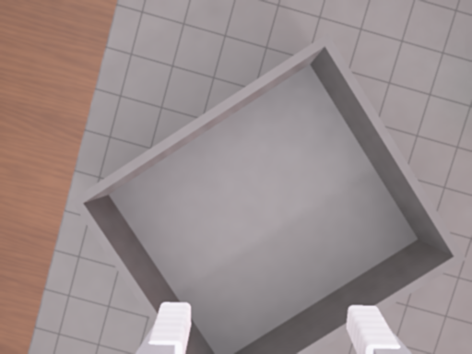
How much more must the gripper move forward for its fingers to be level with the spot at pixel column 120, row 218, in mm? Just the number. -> 202
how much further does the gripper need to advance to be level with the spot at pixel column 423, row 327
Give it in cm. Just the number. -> 19.7
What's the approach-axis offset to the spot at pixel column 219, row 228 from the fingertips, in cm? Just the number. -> 21.1
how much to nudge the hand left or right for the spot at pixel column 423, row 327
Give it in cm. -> right: 15.9
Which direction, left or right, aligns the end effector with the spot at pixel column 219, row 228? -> left
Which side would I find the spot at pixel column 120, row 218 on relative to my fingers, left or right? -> left
